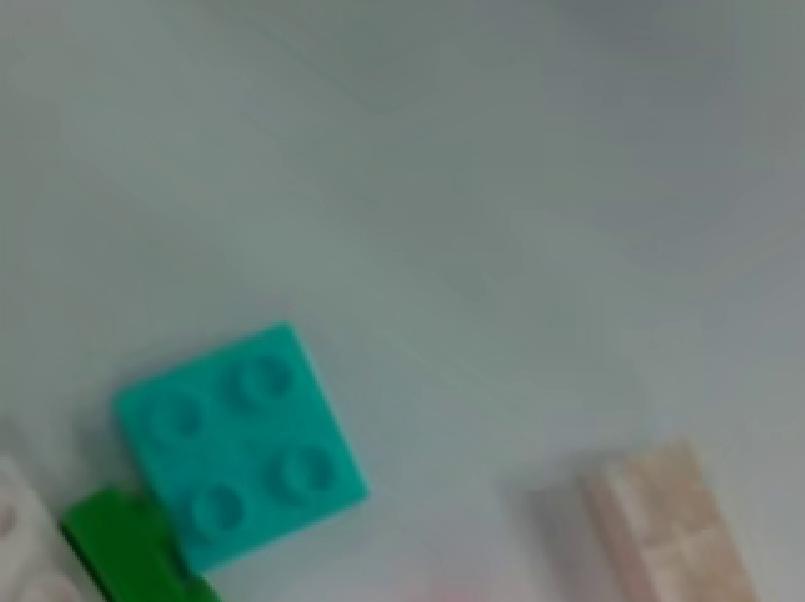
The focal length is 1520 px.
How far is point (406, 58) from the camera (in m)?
0.262
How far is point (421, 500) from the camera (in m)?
0.245
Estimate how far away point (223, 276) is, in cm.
25.0
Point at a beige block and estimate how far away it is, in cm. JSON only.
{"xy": [658, 513], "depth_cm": 23.8}
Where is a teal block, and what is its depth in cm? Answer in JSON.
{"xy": [236, 440], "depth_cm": 23.5}
